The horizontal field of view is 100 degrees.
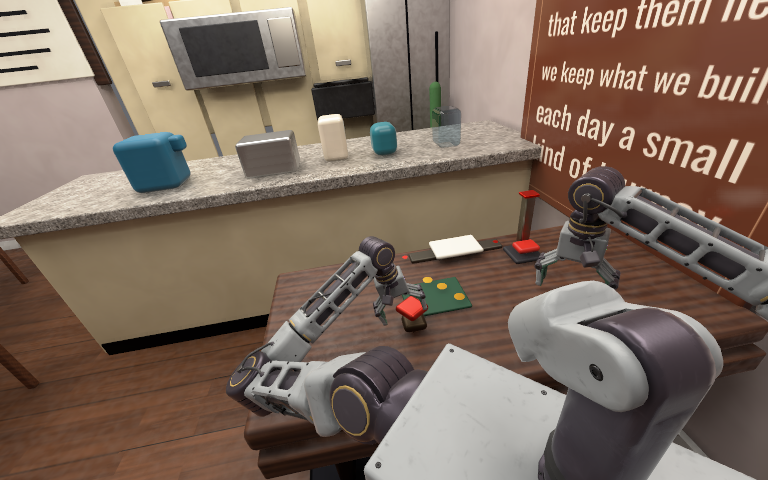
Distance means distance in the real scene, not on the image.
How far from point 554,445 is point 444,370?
0.15 meters

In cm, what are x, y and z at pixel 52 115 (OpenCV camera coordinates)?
(-325.1, -122.1, 314.7)

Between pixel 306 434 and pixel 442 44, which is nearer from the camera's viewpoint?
pixel 306 434

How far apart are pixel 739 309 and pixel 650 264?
0.864ft

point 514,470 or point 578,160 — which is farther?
point 578,160

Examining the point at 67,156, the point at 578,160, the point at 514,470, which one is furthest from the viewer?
the point at 67,156

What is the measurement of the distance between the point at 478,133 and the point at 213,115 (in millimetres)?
2725

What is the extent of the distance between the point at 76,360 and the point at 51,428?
1.706 feet

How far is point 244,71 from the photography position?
9.689 ft

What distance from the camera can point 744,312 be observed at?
0.96m

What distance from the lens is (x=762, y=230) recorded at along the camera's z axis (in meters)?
0.89

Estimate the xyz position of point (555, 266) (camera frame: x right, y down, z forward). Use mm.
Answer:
(659, 102, 1232)

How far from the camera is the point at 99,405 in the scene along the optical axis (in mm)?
1804

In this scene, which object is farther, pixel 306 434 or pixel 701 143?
pixel 701 143

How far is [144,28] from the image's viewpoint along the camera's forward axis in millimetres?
2898

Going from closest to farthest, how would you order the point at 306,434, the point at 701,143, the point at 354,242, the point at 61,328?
the point at 306,434
the point at 701,143
the point at 354,242
the point at 61,328

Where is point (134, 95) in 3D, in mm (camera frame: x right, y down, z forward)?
(-2473, -1432, 3181)

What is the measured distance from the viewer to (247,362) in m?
0.69

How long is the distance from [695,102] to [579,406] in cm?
126.8

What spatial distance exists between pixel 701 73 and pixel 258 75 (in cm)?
311.7

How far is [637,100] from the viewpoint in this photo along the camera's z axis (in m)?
1.20

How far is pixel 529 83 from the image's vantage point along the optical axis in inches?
71.89

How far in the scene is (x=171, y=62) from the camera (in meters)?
3.05
